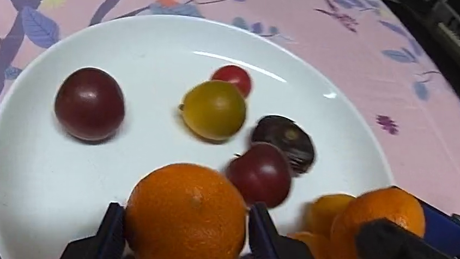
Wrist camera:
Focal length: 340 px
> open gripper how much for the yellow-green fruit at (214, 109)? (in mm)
About 40 millimeters.
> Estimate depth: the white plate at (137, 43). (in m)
It's about 0.243 meters away.
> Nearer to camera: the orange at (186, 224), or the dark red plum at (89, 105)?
I'd say the orange.
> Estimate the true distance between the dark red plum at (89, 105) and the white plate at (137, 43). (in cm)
Best guess: 8.4 centimeters.
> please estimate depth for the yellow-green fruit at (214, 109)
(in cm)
Depth: 19.8 centimeters.
